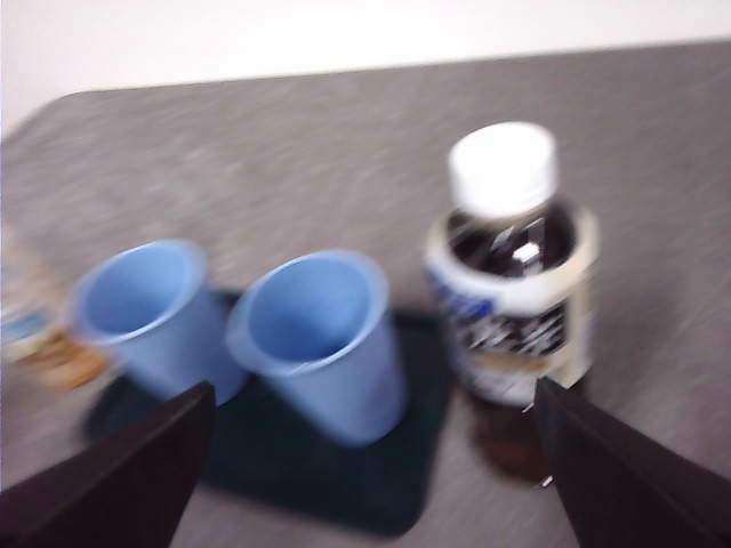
| measured depth of the oolong bottle located at (513, 297) | 178 mm |
| front-most of the spot at (80, 441), the spot at (541, 485) | The spot at (541, 485) |
| dist the oolong bottle located at (513, 297) to the spot at (541, 485) | 164 mm |
| farther-by the spot at (256, 90) vs the spot at (219, 206) | 186 mm |
| the spot at (663, 171) depth estimate | 444 mm |
| the spot at (532, 481) depth (from camera) | 289 mm |
| measured depth of the spot at (138, 42) | 768 mm |
